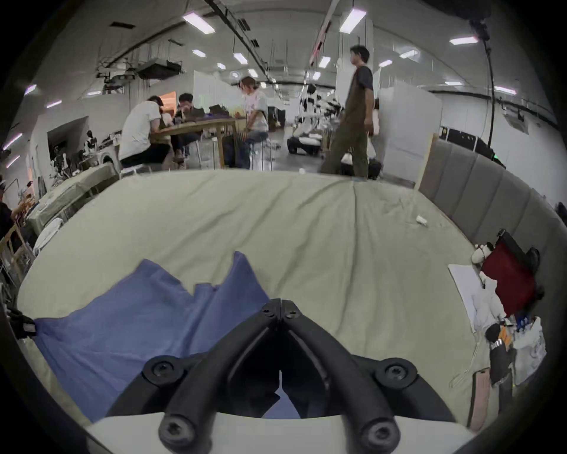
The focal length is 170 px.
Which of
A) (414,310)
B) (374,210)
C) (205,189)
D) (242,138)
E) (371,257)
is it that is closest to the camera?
(414,310)

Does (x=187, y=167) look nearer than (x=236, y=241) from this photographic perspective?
No

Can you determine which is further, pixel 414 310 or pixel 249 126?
pixel 249 126

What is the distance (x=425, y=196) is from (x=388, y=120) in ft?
7.51

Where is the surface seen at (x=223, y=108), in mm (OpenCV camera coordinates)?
(-627, -1244, 1404)

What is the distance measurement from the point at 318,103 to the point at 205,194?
325.5 centimetres

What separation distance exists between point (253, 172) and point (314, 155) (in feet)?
9.28

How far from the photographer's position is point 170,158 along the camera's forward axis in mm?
1570

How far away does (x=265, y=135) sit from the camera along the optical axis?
1905 millimetres

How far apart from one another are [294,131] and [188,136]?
210.0 cm

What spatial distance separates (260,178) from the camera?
717mm

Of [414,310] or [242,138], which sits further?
[242,138]

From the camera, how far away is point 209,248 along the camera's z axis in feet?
1.15

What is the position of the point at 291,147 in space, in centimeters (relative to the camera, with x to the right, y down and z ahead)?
(17.0, -162.8, 318.6)

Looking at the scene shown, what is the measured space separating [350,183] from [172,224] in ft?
2.40

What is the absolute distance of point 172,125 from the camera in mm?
1719

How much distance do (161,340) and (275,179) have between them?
678 mm

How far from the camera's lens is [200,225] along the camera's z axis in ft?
1.37

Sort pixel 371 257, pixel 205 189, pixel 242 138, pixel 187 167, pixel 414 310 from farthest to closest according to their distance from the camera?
pixel 187 167
pixel 242 138
pixel 205 189
pixel 371 257
pixel 414 310

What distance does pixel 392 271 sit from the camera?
31.8cm

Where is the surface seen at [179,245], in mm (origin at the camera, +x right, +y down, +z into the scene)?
(-246, 43, 350)

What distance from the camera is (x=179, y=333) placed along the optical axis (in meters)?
0.18

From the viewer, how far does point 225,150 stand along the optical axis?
187.5 centimetres
